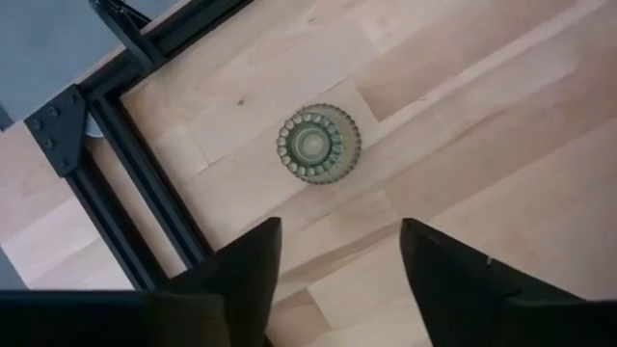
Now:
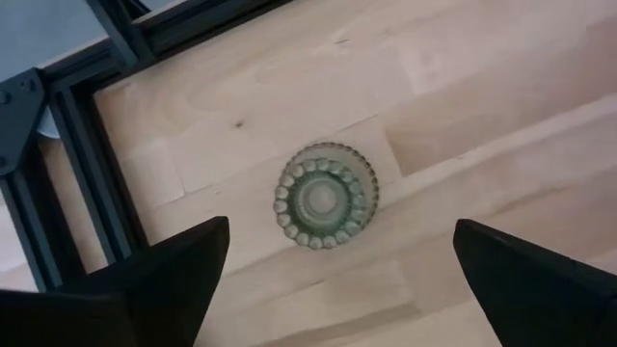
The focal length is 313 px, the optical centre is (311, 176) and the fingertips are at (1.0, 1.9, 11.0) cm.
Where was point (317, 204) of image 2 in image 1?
[310, 149]
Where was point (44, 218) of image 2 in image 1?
[106, 202]
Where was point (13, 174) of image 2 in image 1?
[75, 172]
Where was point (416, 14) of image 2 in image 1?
out of view
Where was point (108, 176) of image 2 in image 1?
[147, 161]
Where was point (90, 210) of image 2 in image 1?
[141, 192]
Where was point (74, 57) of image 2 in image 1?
[102, 69]
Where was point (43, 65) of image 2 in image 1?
[80, 80]
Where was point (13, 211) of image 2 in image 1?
[83, 202]
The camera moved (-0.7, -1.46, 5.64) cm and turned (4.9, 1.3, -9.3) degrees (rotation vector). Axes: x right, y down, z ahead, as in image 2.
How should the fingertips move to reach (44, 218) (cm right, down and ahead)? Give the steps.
Match in image 1: (106, 202)
Lens distortion: small
Without the rotation = (106, 202) rotated by (-4.9, -1.3, 9.3) degrees = (91, 195)
Parallax in x = 91 − 44 = 47 px
Pixels from centre = 91 − 311 = -220 px
Depth = (focal length × move right − pixels from centre × move ahead) / parallax = (313 × (-0.7) − (-220) × 5.64) / 47 = (-219.1 − (-1240.8)) / 47 = 1021.7 / 47 = 21.7 cm
Right of the camera ≈ -18.7 cm
Down from the camera ≈ 2.9 cm
Offset = (right, down, depth) − fingertips = (-18.7, 2.9, 21.7) − (1.0, 1.9, 11.0) = (-19.7, 1.0, 10.7) cm
Would closing now pinch that exact spot? no
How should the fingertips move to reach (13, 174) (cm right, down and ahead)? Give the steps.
Match in image 1: (75, 172)
Lens distortion: small
Without the rotation = (75, 172) rotated by (-4.9, -1.3, 9.3) degrees = (66, 160)
Parallax in x = 66 − 13 = 53 px
Pixels from centre = 66 − 311 = -245 px
Depth = (focal length × move right − pixels from centre × move ahead) / parallax = (313 × (-0.7) − (-245) × 5.64) / 53 = (-219.1 − (-1381.8)) / 53 = 1162.7 / 53 = 21.9 cm
Right of the camera ≈ -21.1 cm
Down from the camera ≈ -0.1 cm
Offset = (right, down, depth) − fingertips = (-21.1, -0.1, 21.9) − (1.0, 1.9, 11.0) = (-22.1, -2.0, 10.9) cm
Would closing now pinch that exact spot? no
